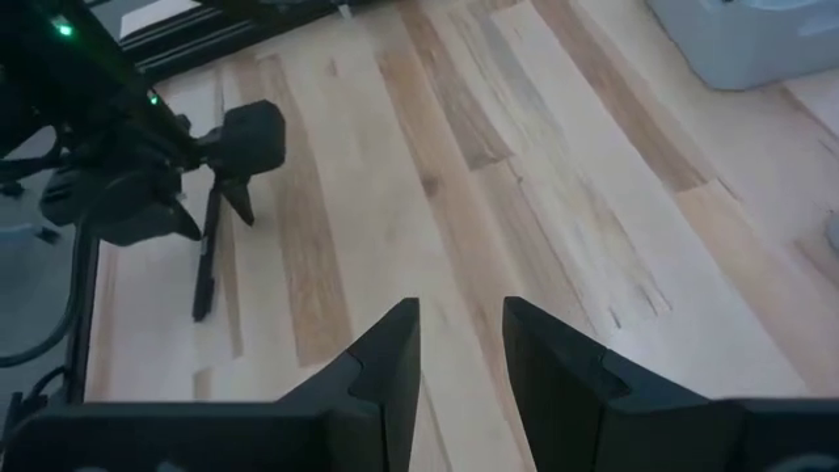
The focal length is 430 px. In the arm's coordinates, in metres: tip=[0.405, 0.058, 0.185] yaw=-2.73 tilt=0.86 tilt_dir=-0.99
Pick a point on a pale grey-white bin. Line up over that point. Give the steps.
Pale grey-white bin: pixel (753, 43)
Where the gripper would land: (495, 403)
Error right in the image ≈ 0.209 m
Error up in the image ≈ 0.236 m
Image right, in the arm's axes = (cos(yaw), sin(yaw)) = (cos(-2.73), sin(-2.73)) = (-0.916, -0.400)
Image up, in the arm's axes = (-sin(yaw), cos(yaw)) = (0.400, -0.916)
Move = error right × image right + error up × image up = 0.209 × (-0.916, -0.400) + 0.236 × (0.400, -0.916) = (-0.097, -0.300) m
Target = tip + move = (0.405, 0.058) + (-0.097, -0.300) = (0.308, -0.242) m
Distance to move = √((-0.097)² + (-0.300)²) = 0.315 m
Lined up already (within 0.02 m)? 0.315 ≥ 0.02, so no
